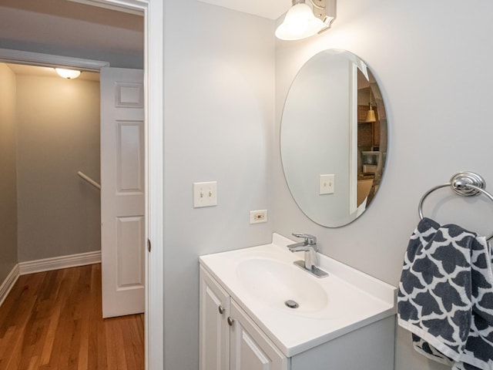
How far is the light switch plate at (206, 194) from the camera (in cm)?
146.4
